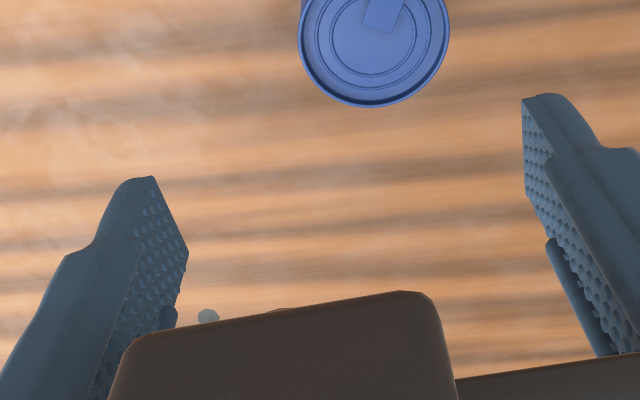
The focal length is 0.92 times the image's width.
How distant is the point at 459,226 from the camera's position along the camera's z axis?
0.437m

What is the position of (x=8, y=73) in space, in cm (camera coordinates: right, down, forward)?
(-19.1, -7.8, 36.3)

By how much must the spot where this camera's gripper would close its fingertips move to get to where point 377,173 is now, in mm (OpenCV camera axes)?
(34, -13, 251)

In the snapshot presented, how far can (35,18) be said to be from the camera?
0.343 metres

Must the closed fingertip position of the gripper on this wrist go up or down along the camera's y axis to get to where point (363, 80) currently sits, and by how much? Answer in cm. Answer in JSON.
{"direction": "up", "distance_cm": 5.0}

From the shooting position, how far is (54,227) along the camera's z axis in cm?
43.4

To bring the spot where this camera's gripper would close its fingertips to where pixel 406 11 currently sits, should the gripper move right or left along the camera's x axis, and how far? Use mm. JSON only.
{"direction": "right", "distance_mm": 31}

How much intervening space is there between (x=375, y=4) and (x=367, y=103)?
0.046m

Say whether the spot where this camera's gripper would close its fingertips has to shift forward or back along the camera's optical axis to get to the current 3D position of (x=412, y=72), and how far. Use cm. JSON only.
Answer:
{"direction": "forward", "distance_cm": 10.9}

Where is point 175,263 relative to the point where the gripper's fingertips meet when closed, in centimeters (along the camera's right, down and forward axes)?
(-4.5, 2.2, 0.2)

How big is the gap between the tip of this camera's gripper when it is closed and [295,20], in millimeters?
213

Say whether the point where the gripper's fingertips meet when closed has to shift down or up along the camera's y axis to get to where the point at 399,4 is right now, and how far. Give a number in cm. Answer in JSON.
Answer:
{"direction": "up", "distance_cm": 7.7}

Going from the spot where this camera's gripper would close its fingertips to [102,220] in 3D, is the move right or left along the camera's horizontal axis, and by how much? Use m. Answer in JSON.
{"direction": "left", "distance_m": 0.058}

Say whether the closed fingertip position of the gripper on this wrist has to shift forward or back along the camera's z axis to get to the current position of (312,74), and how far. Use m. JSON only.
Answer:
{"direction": "forward", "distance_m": 0.106}

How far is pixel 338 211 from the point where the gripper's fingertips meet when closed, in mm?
270

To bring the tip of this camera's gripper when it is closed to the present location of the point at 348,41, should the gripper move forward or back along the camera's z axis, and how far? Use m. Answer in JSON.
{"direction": "forward", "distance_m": 0.101}

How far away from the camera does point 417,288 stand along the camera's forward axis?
474mm

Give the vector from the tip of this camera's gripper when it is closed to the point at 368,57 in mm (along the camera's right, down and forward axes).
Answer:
(16, -59, 105)

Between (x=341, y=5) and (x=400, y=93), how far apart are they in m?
0.049

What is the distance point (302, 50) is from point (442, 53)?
0.061 m
